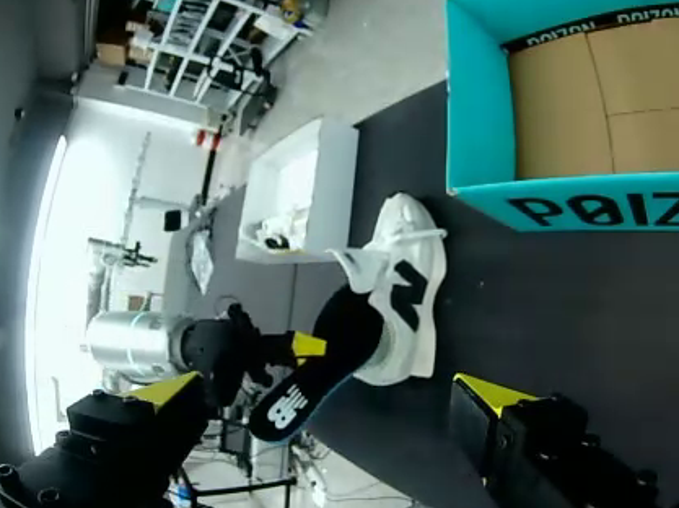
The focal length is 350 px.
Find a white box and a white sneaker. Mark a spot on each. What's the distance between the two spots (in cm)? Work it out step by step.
White box: pixel (285, 176), depth ≈ 97.4 cm
White sneaker: pixel (401, 266), depth ≈ 46.4 cm
Offset across the image ≈ 33.5 cm
Depth offset = 97.4 - 46.4 = 51.0 cm
Straight-line distance = √(offset across the image² + depth offset²) = √(33.5² + 51.0²) = 61.0 cm
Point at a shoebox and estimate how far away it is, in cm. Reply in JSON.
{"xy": [585, 127], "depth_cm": 31.3}
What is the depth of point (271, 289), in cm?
95.7
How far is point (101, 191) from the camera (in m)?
4.03
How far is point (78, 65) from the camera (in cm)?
345.9
